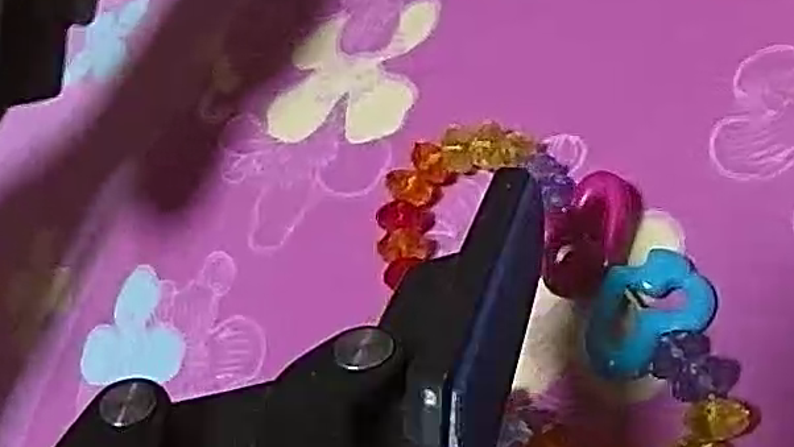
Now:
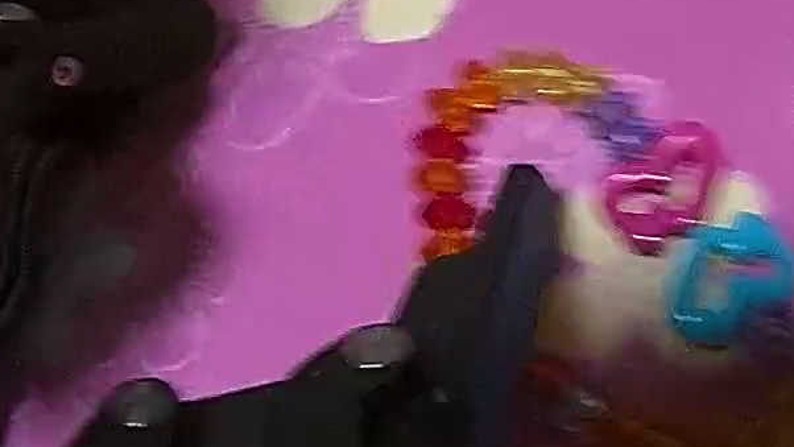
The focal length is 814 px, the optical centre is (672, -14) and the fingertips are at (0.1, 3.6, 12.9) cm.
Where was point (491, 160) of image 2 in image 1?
[440, 227]
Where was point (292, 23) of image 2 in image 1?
[291, 138]
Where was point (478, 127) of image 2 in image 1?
[434, 198]
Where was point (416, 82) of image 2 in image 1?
[384, 170]
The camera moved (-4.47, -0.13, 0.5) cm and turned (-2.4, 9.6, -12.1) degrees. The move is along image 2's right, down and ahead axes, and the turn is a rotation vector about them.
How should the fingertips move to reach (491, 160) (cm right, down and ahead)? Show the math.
Match in image 1: (440, 227)
Lens distortion: large, but it has little effect on this depth
Without the rotation = (440, 227) rotated by (2.4, -9.6, 12.1) degrees = (242, 134)
Disparity in x = 242 - 491 = -249 px
Pixels from centre = 242 - 672 = -430 px
Depth = (focal length · move right - pixels from centre · move ahead) / disparity = (814 · (-4.47) - (-430) · 0.5) / (-249) = (-3638.58 - (-215)) / (-249) = -3423.58 / (-249) = 13.7 cm
Right of the camera = (x - centre x) · depth / focal length = (491 - 672) · 13.7 / 814 = -3.0 cm
Down from the camera = (y - centre y) · depth / focal length = (160 - (-14)) · 13.7 / 814 = 2.9 cm
Offset = (right, down, depth) - fingertips = (-3.0, 2.9, 13.7) - (0.1, 3.6, 12.9) = (-3.1, -0.7, 0.8) cm
Between the fingers? maybe
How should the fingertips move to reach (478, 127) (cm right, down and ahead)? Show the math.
Match in image 1: (434, 198)
Lens distortion: large, but it has little effect on this depth
Without the rotation = (434, 198) rotated by (2.4, -9.6, 12.1) degrees = (241, 103)
Disparity in x = 241 - 478 = -237 px
Pixels from centre = 241 - 672 = -431 px
Depth = (focal length · move right - pixels from centre · move ahead) / disparity = (814 · (-4.47) - (-431) · 0.5) / (-237) = (-3638.58 - (-215.5)) / (-237) = -3423.08 / (-237) = 14.4 cm
Right of the camera = (x - centre x) · depth / focal length = (478 - 672) · 14.4 / 814 = -3.4 cm
Down from the camera = (y - centre y) · depth / focal length = (127 - (-14)) · 14.4 / 814 = 2.5 cm
Offset = (right, down, depth) - fingertips = (-3.4, 2.5, 14.4) - (0.1, 3.6, 12.9) = (-3.5, -1.1, 1.5) cm
Between the fingers? no
